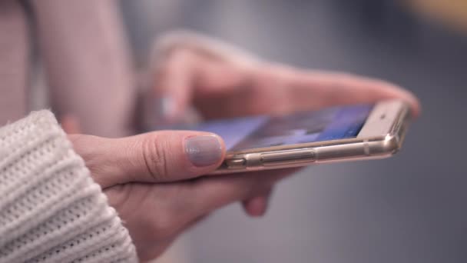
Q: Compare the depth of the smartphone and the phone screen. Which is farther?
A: the phone screen
